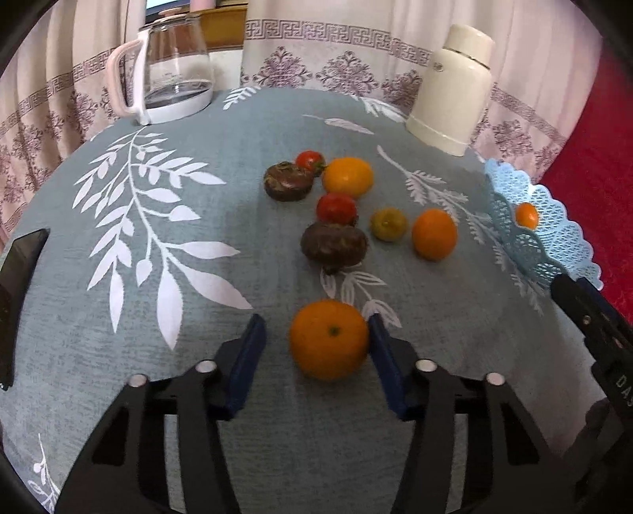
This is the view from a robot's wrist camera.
The distance between the lens and the orange near (x=328, y=340) is 9.9cm.
The distance from the camera to the yellow-green fruit near (x=389, y=224) is 17.0cm.
A gripper closing on the orange near (x=328, y=340) needs an opening of about 3.6cm.
In camera coordinates, the cream thermos near (x=455, y=87) has a depth of 26.5cm.
